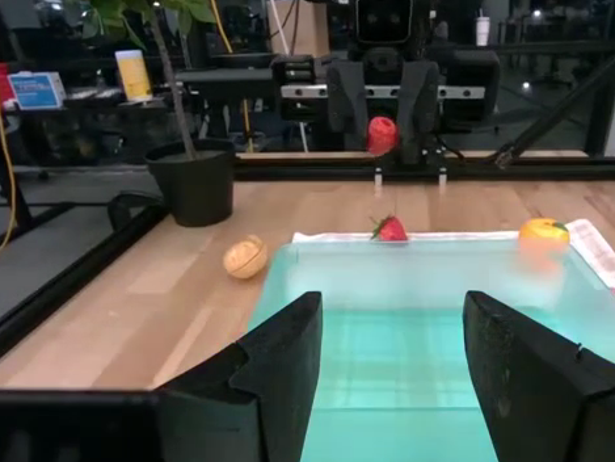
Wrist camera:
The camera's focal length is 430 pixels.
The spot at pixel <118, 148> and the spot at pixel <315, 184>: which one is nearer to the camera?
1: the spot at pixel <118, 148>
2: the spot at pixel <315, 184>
2
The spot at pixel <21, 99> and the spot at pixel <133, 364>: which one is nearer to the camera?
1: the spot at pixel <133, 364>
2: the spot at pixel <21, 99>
1
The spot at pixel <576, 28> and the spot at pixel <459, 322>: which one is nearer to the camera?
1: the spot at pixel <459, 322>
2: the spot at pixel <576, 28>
1
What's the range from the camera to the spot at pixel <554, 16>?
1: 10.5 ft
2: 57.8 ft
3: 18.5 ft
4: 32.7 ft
1
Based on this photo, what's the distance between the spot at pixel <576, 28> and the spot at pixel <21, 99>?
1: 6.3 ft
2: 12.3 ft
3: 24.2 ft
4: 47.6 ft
2
